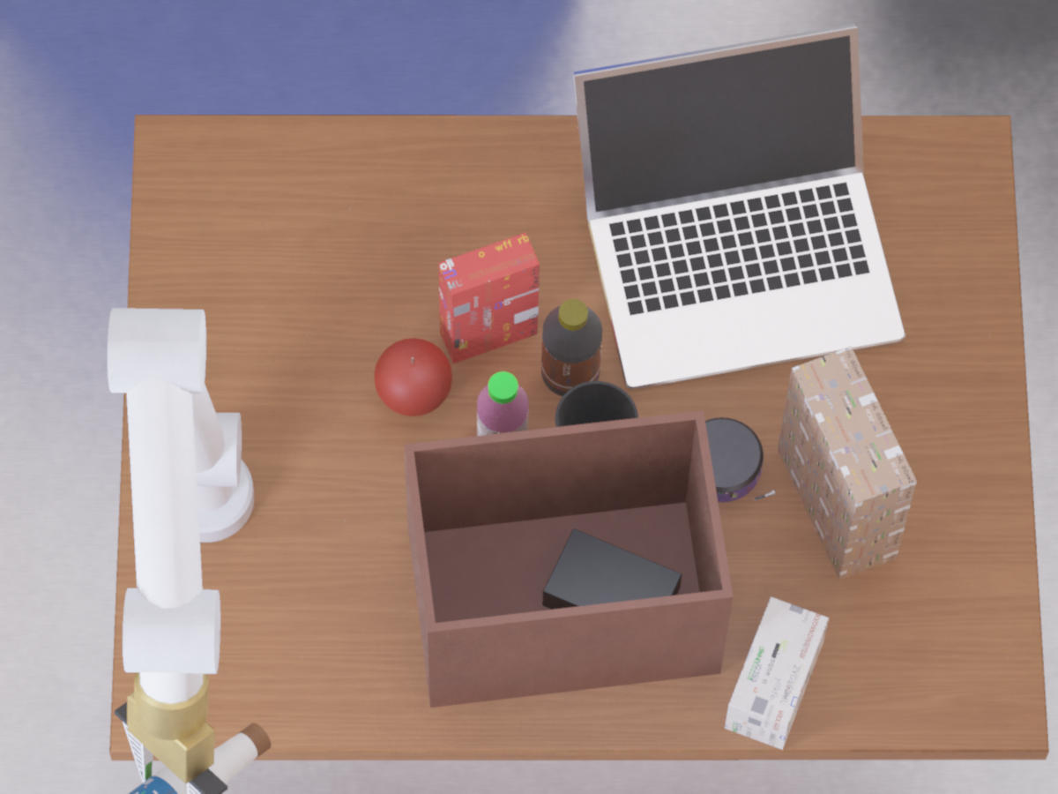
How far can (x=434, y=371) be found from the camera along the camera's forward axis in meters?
4.131

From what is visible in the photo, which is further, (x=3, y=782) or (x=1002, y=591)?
(x=3, y=782)

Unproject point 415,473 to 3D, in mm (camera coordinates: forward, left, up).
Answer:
(3921, 112, -75)

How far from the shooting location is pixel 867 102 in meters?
5.381

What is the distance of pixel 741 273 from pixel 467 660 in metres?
0.574

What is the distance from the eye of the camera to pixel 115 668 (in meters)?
4.069

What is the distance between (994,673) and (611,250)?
615mm

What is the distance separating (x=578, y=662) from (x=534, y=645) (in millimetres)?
80

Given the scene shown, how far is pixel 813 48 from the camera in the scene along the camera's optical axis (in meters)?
4.187

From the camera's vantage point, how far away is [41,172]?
17.467ft

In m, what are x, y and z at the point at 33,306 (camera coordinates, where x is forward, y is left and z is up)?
(5.244, 0.654, 0.119)

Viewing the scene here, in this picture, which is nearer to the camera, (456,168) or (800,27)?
(456,168)

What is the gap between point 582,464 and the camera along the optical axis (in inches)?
158.14

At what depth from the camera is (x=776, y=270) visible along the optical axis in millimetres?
4245

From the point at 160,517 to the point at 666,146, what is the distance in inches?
36.85

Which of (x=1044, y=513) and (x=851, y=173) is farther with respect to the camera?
(x=1044, y=513)

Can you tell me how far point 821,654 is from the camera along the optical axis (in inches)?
160.77
